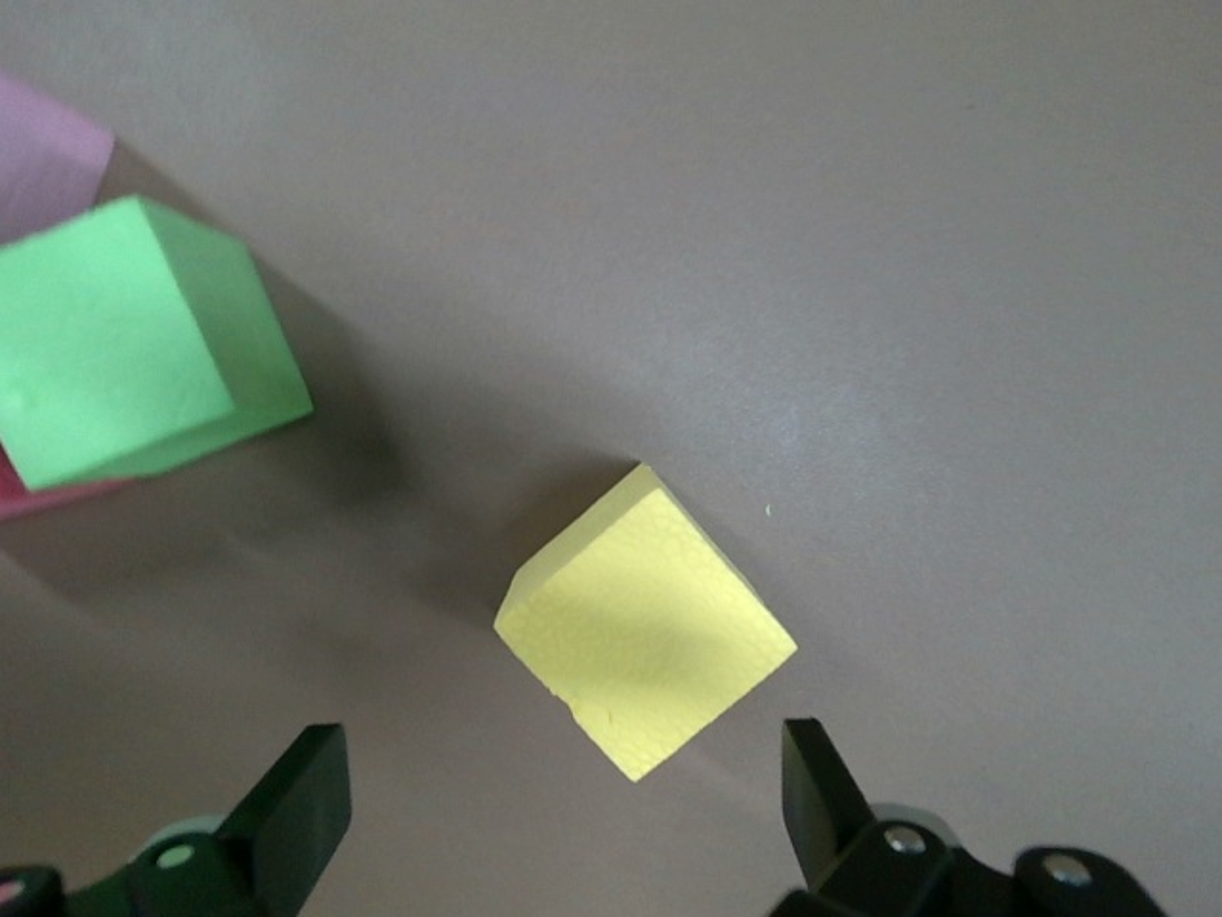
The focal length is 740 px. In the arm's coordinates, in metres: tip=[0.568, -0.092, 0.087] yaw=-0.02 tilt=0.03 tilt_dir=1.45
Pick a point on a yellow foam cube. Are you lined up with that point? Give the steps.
Yellow foam cube: pixel (631, 616)
Going straight down, the gripper lands at: (572, 683)
Gap right in the picture ≈ 0.015 m
Gap up in the picture ≈ 0.017 m
Picture right, in the arm's axes = (cos(yaw), sin(yaw)) = (cos(-0.02), sin(-0.02)) = (1.000, -0.020)
Picture up, in the arm's axes = (-sin(yaw), cos(yaw)) = (0.020, 1.000)
Move = gap right × picture right + gap up × picture up = 0.015 × (1.000, -0.020) + 0.017 × (0.020, 1.000) = (0.015, 0.017) m
Target = tip + move = (0.568, -0.092) + (0.015, 0.017) = (0.583, -0.075) m
Length of the move = √(0.015² + 0.017²) = 0.023 m
Lined up (within 0.02 m)? 0.023 ≥ 0.02, so no
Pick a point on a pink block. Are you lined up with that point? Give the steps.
Pink block: pixel (52, 151)
Going straight down, the gripper lands at: (572, 683)
Gap right in the picture ≈ -0.168 m
Gap up in the picture ≈ 0.157 m
Picture right, in the arm's axes = (cos(yaw), sin(yaw)) = (cos(-0.02), sin(-0.02)) = (1.000, -0.020)
Picture up, in the arm's axes = (-sin(yaw), cos(yaw)) = (0.020, 1.000)
Move = gap right × picture right + gap up × picture up = -0.168 × (1.000, -0.020) + 0.157 × (0.020, 1.000) = (-0.165, 0.160) m
Target = tip + move = (0.568, -0.092) + (-0.165, 0.160) = (0.403, 0.068) m
Length of the move = √((-0.165)² + 0.160²) = 0.230 m
Lined up (within 0.02 m)? 0.230 ≥ 0.02, so no
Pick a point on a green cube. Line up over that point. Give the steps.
Green cube: pixel (146, 358)
Going straight down, the gripper lands at: (572, 683)
Gap right in the picture ≈ -0.107 m
Gap up in the picture ≈ 0.086 m
Picture right, in the arm's axes = (cos(yaw), sin(yaw)) = (cos(-0.02), sin(-0.02)) = (1.000, -0.020)
Picture up, in the arm's axes = (-sin(yaw), cos(yaw)) = (0.020, 1.000)
Move = gap right × picture right + gap up × picture up = -0.107 × (1.000, -0.020) + 0.086 × (0.020, 1.000) = (-0.105, 0.088) m
Target = tip + move = (0.568, -0.092) + (-0.105, 0.088) = (0.463, -0.004) m
Length of the move = √((-0.105)² + 0.088²) = 0.137 m
Lined up before the move (within 0.02 m)? 0.137 ≥ 0.02, so no
